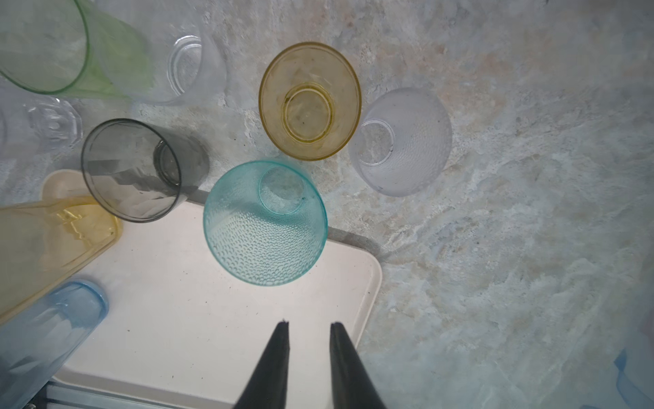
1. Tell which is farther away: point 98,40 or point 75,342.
point 75,342
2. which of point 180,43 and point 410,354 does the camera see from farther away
point 410,354
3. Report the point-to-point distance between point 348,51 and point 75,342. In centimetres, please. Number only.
40.3
